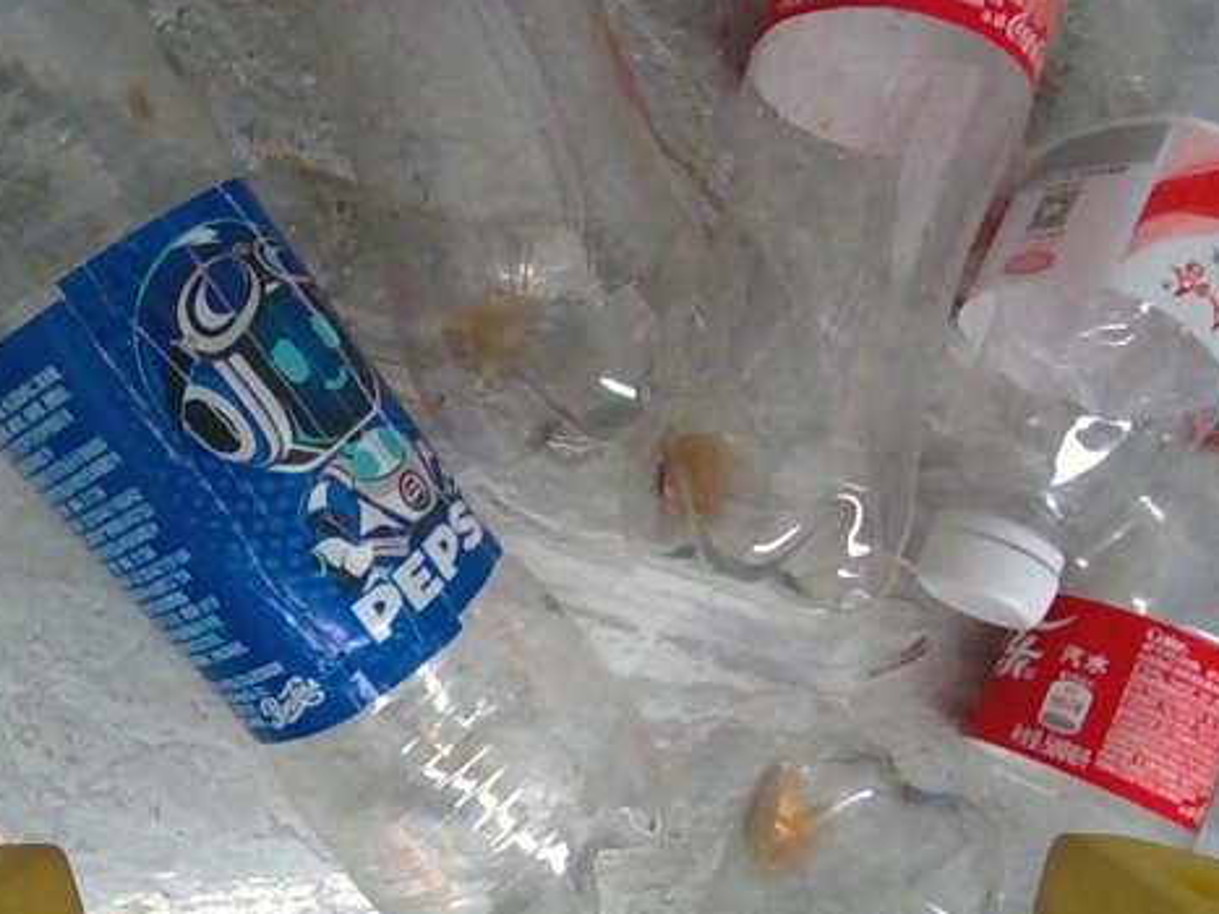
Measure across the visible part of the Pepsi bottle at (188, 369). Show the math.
Actual span: about 5.2 cm
Edge pixels: (42, 491), (305, 272)
Apparent span = sqrt((305 - 42)^2 + (491 - 272)^2) = 342 px
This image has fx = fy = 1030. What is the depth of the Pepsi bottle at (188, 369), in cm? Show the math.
Depth = focal length * actual span / apparent span = 1030 * 5.2 / 342 = 15.7 cm
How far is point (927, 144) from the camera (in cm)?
23.0
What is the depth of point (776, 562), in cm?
25.1
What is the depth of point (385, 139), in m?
0.215
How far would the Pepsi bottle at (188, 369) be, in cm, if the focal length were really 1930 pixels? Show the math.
Depth = focal length * actual span / apparent span = 1930 * 5.2 / 342 = 29.3 cm
